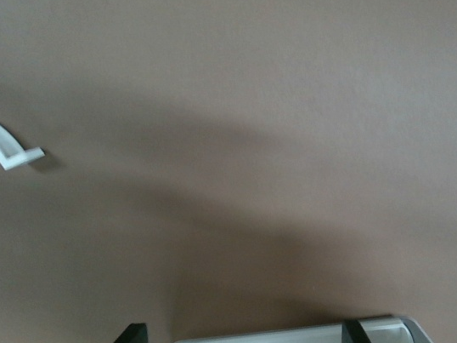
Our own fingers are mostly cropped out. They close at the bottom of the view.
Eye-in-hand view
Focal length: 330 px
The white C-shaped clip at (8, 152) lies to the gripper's left.
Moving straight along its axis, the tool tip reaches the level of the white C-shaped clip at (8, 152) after 147mm.
